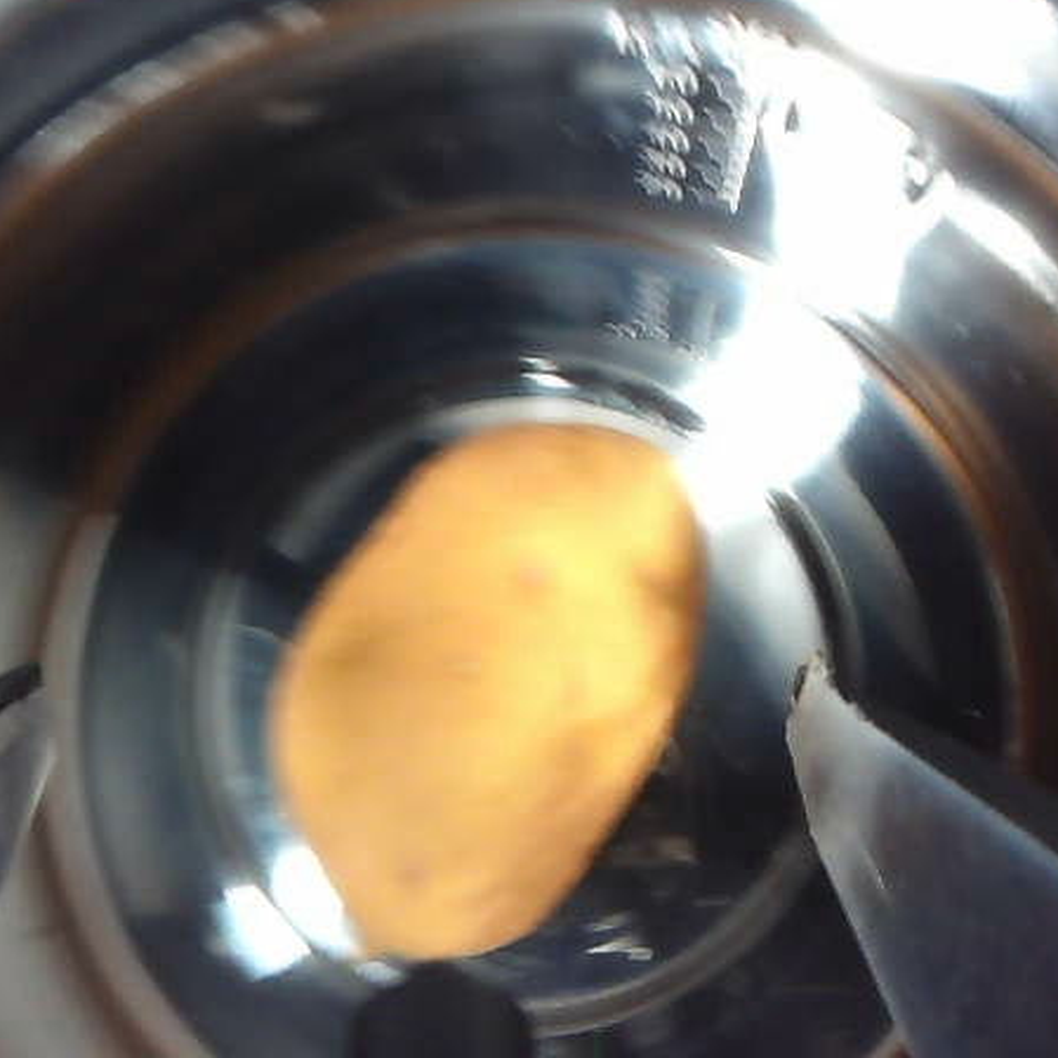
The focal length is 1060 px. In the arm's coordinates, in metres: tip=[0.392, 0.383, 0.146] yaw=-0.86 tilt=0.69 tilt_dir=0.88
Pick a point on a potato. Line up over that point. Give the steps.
Potato: pixel (488, 682)
Going straight down, the gripper lands at: (440, 710)
Error right in the image ≈ 0.007 m
Error up in the image ≈ 0.004 m
Image right, in the arm's axes = (cos(yaw), sin(yaw)) = (cos(-0.86), sin(-0.86)) = (0.652, -0.758)
Image up, in the arm's axes = (-sin(yaw), cos(yaw)) = (0.758, 0.652)
Move = error right × image right + error up × image up = 0.007 × (0.652, -0.758) + 0.004 × (0.758, 0.652) = (0.008, -0.003) m
New position = tip + move = (0.392, 0.383) + (0.008, -0.003) = (0.400, 0.380) m
Length of the move = √(0.008² + (-0.003)²) = 0.009 m
Lined up to begin with (within 0.02 m)? 0.009 < 0.02, so yes
